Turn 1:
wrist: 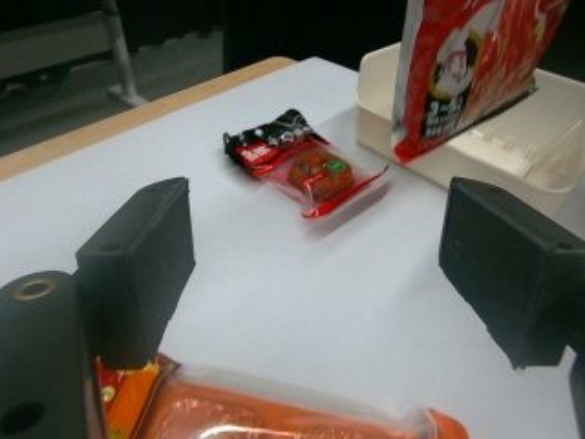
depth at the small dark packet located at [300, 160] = 39 cm
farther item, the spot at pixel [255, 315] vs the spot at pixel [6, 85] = The spot at pixel [6, 85]
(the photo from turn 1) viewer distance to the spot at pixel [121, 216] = 9 cm
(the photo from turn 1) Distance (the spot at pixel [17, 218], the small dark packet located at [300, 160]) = 26 cm
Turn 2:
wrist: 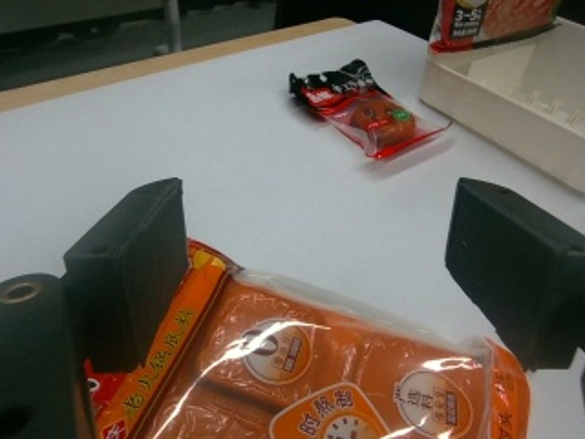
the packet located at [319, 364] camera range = 20 cm
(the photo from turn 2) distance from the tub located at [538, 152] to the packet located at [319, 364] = 30 cm
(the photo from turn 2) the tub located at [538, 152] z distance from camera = 36 cm
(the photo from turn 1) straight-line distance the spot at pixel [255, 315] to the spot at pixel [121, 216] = 21 cm
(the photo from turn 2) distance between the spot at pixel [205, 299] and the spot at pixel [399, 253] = 14 cm
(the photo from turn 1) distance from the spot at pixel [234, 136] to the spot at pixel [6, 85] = 191 cm
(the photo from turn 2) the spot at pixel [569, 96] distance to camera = 44 cm
